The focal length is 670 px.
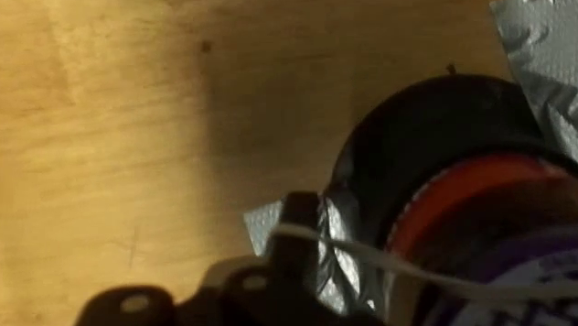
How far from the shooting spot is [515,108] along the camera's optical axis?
244 millimetres

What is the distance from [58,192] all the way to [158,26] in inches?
2.99

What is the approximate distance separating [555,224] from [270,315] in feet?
0.254

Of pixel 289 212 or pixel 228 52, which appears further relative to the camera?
pixel 228 52

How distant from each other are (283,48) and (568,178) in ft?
0.390

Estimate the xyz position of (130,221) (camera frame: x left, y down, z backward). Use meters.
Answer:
(0.061, 0.022, -0.274)

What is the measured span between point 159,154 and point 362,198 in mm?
80

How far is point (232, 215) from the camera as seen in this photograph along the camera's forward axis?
0.271m

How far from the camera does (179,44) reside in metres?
0.256

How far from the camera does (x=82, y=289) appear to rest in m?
0.282

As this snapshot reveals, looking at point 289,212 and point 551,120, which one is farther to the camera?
point 551,120

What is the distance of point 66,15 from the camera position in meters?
0.255

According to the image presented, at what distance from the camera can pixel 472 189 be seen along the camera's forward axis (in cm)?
17.9

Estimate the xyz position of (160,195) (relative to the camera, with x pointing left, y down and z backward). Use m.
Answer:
(0.049, 0.012, -0.271)

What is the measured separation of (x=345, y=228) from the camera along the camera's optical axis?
267mm

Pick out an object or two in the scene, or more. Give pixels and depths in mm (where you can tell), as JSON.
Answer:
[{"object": "pale rubber band", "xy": [515, 291]}, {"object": "cup", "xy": [487, 194], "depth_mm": 172}]

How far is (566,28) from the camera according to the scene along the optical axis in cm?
24.4

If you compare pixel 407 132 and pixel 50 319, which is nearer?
pixel 407 132
